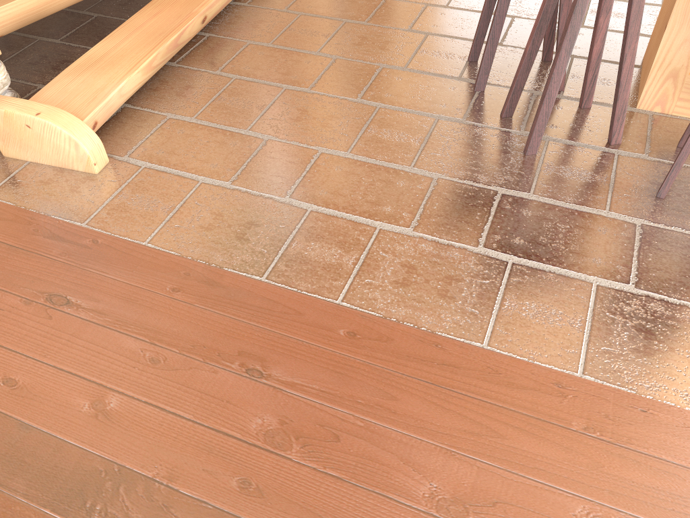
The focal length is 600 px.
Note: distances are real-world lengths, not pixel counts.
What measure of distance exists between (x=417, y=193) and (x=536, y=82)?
1101mm

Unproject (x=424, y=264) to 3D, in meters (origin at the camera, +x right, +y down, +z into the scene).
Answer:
(0.29, 0.02, 2.21)

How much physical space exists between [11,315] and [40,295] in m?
0.11

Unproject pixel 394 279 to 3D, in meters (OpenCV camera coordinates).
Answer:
(0.18, 0.07, 2.17)

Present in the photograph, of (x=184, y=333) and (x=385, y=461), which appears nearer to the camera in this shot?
(x=385, y=461)

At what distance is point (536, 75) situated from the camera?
10.3 feet

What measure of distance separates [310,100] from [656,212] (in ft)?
5.49

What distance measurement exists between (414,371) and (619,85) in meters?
1.54

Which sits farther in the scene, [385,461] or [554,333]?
[554,333]

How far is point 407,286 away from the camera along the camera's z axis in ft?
7.01

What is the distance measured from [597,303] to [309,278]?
3.31ft

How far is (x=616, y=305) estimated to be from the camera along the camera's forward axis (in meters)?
2.05

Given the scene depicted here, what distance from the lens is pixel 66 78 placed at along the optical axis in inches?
112

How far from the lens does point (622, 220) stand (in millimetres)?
2349

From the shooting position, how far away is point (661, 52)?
8.78 feet

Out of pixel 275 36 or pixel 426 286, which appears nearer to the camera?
pixel 426 286

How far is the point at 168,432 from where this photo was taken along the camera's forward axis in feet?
5.80

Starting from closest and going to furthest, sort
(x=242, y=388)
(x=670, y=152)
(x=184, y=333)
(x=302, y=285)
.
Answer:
(x=242, y=388) → (x=184, y=333) → (x=302, y=285) → (x=670, y=152)

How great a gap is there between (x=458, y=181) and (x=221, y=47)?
173cm

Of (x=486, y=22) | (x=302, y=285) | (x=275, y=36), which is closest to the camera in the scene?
(x=302, y=285)

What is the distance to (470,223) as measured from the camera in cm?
236

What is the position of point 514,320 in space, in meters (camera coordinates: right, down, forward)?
(0.57, 0.21, 2.02)

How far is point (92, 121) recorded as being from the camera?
104 inches
